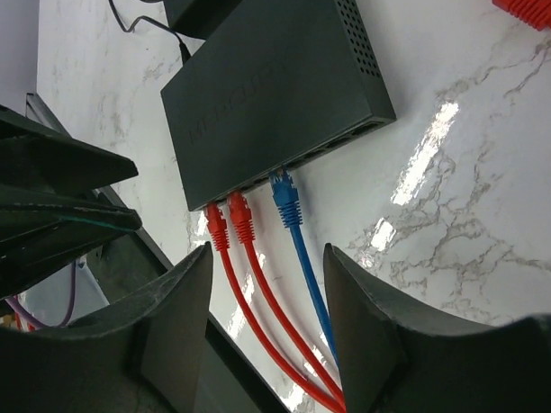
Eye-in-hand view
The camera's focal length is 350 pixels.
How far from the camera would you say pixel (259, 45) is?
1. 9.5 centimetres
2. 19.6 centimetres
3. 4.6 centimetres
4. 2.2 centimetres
2. 19.6 centimetres
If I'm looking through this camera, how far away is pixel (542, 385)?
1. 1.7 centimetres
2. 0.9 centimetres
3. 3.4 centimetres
3. 3.4 centimetres
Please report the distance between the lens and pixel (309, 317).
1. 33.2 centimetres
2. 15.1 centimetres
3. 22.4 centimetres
3. 22.4 centimetres
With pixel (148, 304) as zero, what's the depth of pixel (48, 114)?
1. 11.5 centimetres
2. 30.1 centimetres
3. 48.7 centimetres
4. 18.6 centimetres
3. 48.7 centimetres
